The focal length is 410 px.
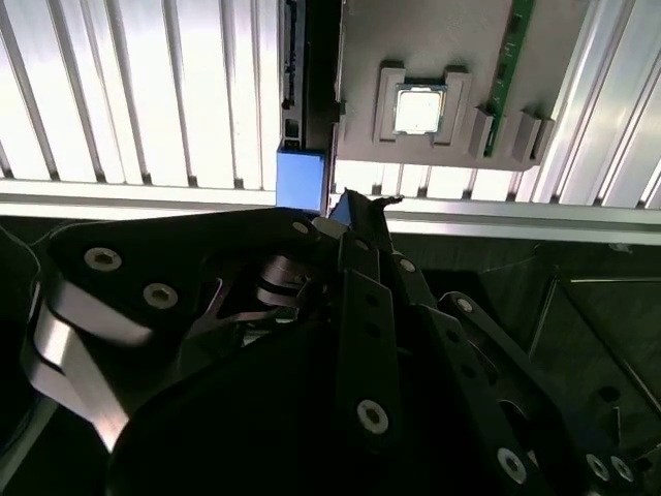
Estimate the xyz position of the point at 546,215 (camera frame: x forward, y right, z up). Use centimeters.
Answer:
(36.8, 19.7, 2.7)

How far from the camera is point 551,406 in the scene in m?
0.090

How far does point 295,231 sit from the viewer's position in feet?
0.368

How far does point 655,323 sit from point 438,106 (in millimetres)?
1575

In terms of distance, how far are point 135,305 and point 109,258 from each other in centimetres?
1.3

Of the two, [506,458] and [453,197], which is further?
[453,197]

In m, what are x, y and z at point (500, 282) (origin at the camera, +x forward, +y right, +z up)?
(1.399, 0.588, -0.127)

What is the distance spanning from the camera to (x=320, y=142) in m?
0.174

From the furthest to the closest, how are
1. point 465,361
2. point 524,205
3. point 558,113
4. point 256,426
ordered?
point 524,205, point 558,113, point 465,361, point 256,426

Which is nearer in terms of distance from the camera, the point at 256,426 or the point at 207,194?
the point at 256,426

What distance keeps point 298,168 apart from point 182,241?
0.096 meters

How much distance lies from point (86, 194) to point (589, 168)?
43.4 cm

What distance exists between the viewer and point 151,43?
29.1cm

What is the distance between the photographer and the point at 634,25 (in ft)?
0.928

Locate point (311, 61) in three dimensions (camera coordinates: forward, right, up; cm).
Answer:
(15.7, -0.7, 7.1)

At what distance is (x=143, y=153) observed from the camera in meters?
0.339

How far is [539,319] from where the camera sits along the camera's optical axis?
134.3 cm

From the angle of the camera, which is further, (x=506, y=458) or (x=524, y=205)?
(x=524, y=205)

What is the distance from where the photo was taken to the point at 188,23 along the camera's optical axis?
284mm

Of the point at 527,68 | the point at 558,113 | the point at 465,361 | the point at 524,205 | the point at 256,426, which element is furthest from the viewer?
the point at 524,205

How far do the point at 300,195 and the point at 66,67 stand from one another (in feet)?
0.796

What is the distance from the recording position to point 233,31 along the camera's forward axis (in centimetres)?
28.7

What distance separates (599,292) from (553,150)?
1215 mm
